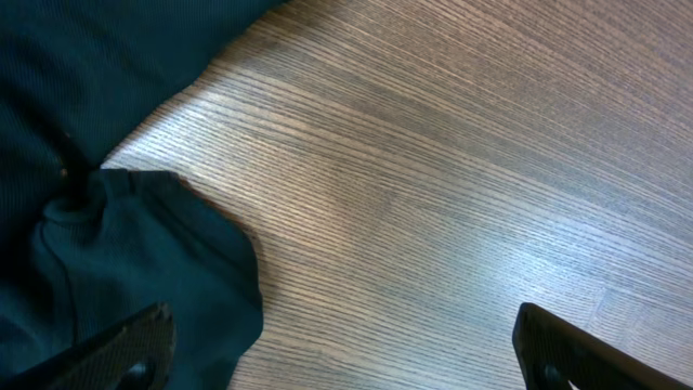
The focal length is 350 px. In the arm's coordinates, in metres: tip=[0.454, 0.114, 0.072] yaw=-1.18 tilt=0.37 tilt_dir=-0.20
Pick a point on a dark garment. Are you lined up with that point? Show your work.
Dark garment: pixel (126, 247)
Where the gripper would land: (311, 238)
Error right in the image ≈ -0.076 m
Error up in the image ≈ 0.007 m, after correcting for the viewing angle (in raw pixels, the point is below the landing spot)
Image right, in the arm's axes = (cos(yaw), sin(yaw)) = (cos(-1.18), sin(-1.18)) = (0.381, -0.925)
Image up, in the arm's axes = (-sin(yaw), cos(yaw)) = (0.925, 0.381)
Move = error right * image right + error up * image up = -0.076 * (0.381, -0.925) + 0.007 * (0.925, 0.381) = (-0.022, 0.073) m
New position = tip + move = (0.454, 0.114) + (-0.022, 0.073) = (0.432, 0.187) m
Length of the move = sqrt((-0.022)^2 + 0.073^2) = 0.076 m
Lined up (within 0.02 m)? 0.076 >= 0.02, so no
